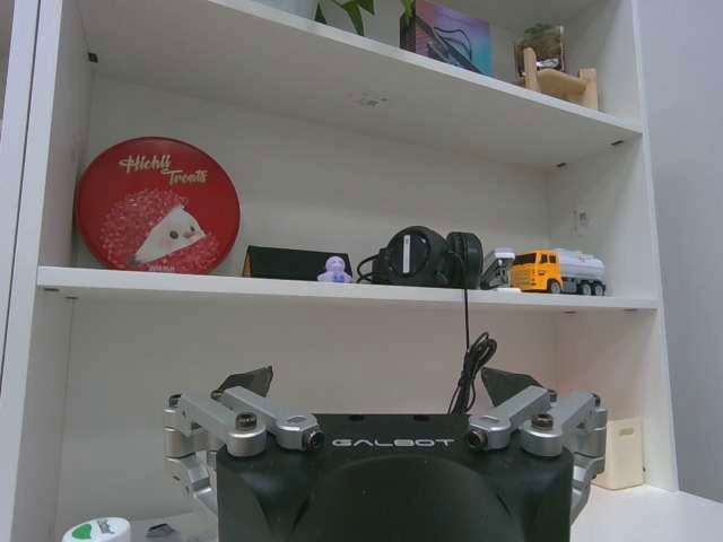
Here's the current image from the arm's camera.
hey which is further back, the surface at (707, 326) or the surface at (554, 88)
1: the surface at (554, 88) 2: the surface at (707, 326)
2
What's the depth to the surface at (537, 329)?
1: 55.4 centimeters 2: 100.7 centimeters
2
what depth is the surface at (715, 235) at
1: 208.3 centimeters 2: 110.4 centimeters 3: 31.0 centimeters 4: 58.5 centimeters
2
Looking at this photo, what's the depth of the surface at (547, 209)?
1: 38.7 centimeters 2: 64.2 centimeters 3: 176.5 centimeters 4: 106.4 centimeters
4
depth of the surface at (540, 186)
1: 74.8 centimeters 2: 151.6 centimeters 3: 106.5 centimeters
3
How far off is the surface at (484, 154) from whoever took this picture?
1: 96.8 centimeters 2: 181.2 centimeters 3: 51.7 centimeters 4: 27.6 centimeters
1
